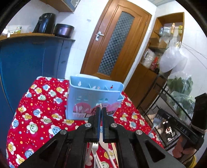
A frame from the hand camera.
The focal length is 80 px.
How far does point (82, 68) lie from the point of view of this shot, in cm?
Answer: 138.6 centimeters
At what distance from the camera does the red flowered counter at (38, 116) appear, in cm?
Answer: 19.4 centimeters
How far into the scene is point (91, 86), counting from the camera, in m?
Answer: 0.260 meters
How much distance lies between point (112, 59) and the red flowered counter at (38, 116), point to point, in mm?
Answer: 1355 millimeters
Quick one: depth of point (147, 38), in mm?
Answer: 1078 millimeters
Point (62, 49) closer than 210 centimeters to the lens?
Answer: yes
